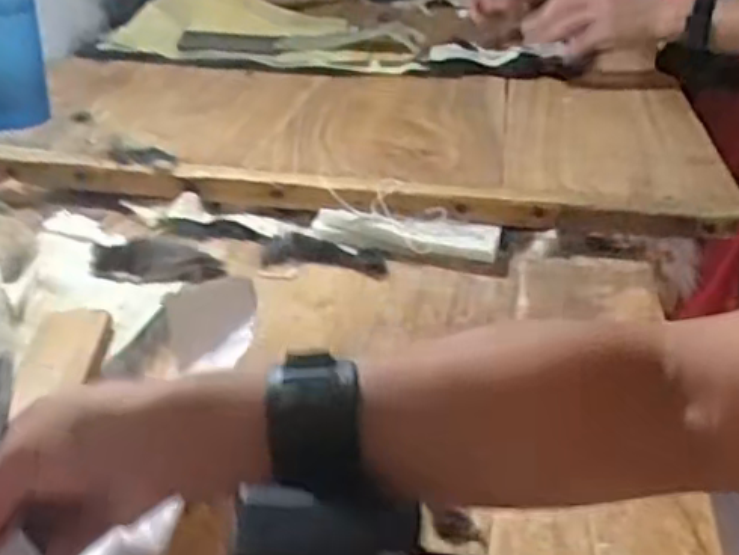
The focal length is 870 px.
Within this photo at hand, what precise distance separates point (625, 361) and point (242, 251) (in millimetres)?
415

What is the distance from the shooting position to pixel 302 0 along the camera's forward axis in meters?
1.313

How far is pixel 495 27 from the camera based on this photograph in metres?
1.185

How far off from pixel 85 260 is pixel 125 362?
4.71 inches

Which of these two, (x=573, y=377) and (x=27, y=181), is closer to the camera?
(x=573, y=377)

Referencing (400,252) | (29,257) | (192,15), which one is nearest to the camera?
(29,257)

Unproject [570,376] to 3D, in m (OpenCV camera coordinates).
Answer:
(0.076, 0.037, 0.332)

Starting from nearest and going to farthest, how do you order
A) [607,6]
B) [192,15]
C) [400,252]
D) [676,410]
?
1. [676,410]
2. [400,252]
3. [607,6]
4. [192,15]

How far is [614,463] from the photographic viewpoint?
0.338 metres

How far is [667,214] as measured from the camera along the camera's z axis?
2.258 feet

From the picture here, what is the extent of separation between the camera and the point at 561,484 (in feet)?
1.133

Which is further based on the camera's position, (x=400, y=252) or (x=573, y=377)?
(x=400, y=252)

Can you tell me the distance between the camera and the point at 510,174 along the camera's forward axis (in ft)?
2.451

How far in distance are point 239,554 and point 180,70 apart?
802 millimetres

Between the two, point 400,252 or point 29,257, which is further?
point 400,252

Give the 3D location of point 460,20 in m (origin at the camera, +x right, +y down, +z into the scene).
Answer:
(0.125, -0.351, 1.182)

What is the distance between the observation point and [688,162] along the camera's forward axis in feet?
2.514

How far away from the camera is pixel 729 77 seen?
97.3 cm

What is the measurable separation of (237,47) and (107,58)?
6.32 inches

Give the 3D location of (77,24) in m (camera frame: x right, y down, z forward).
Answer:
(-0.370, -0.321, 1.086)

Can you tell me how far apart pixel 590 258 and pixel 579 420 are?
1.241ft

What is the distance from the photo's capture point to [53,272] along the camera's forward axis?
2.006ft

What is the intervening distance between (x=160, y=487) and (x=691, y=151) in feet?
1.985
